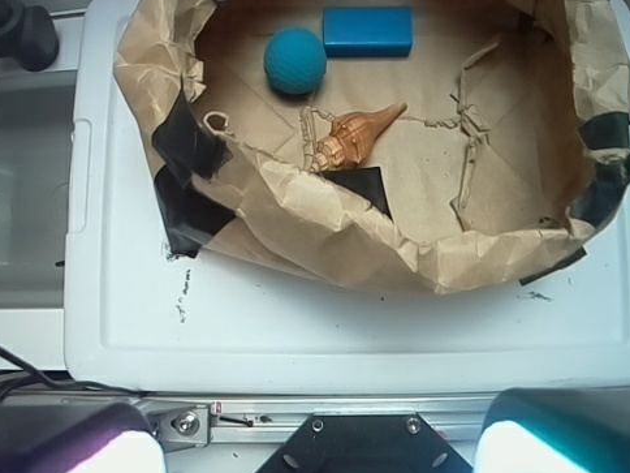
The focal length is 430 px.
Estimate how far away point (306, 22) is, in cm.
32.7
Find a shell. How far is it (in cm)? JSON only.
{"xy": [354, 136], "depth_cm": 30.2}
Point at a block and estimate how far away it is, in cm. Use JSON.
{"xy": [367, 30], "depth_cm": 31.7}
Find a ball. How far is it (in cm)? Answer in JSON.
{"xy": [296, 61], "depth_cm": 29.9}
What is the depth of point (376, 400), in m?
0.310
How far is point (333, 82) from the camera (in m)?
0.322
